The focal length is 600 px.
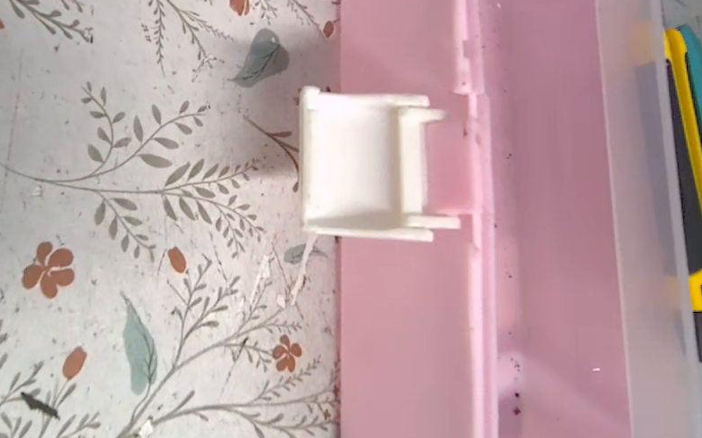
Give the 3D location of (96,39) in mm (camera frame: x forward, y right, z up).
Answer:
(194, -89, 59)

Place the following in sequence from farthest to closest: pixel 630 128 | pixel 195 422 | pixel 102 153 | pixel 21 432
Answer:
pixel 630 128 → pixel 195 422 → pixel 102 153 → pixel 21 432

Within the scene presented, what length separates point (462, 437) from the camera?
0.219 metres

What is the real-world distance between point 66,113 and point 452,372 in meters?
0.154

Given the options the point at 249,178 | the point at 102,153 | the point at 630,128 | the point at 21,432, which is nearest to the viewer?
the point at 21,432

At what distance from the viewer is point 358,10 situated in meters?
0.271

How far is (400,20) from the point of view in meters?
0.250

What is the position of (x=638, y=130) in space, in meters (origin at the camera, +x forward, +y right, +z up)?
(0.285, 0.114, 0.037)

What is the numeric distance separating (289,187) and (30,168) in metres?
0.110

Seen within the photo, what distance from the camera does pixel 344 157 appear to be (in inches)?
8.69

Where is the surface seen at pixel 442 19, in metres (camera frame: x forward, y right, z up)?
(0.232, 0.032, 0.070)

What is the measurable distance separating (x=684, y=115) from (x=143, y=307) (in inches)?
10.24

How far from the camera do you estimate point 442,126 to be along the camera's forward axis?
0.228m

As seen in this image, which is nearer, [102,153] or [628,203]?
[102,153]

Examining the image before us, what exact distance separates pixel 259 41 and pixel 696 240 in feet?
0.664

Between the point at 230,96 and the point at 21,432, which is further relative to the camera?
the point at 230,96

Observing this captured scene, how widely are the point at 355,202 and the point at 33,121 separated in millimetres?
114

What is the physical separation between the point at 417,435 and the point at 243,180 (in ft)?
0.348

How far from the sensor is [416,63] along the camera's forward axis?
0.242m

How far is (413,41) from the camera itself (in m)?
0.244

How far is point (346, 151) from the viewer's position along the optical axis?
8.70 inches

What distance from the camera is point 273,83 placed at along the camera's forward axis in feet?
0.832
